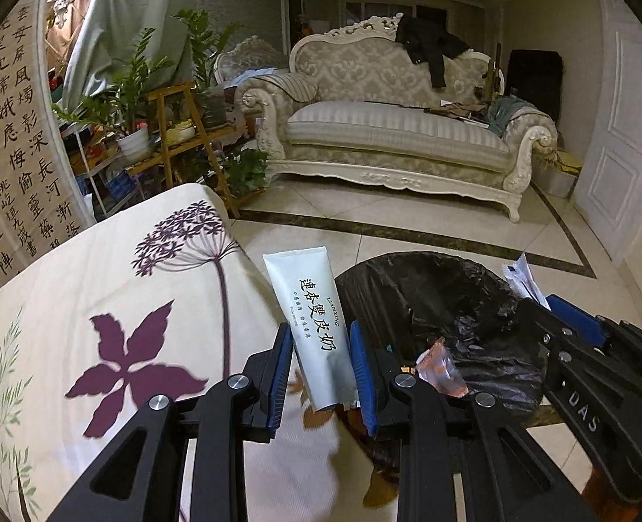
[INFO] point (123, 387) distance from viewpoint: 0.134 meters
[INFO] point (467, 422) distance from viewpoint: 0.060 meters
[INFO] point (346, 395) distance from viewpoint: 0.105 meters
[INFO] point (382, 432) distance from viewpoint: 0.064 meters
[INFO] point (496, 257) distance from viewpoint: 1.120 meters
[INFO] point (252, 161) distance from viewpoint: 1.335 meters
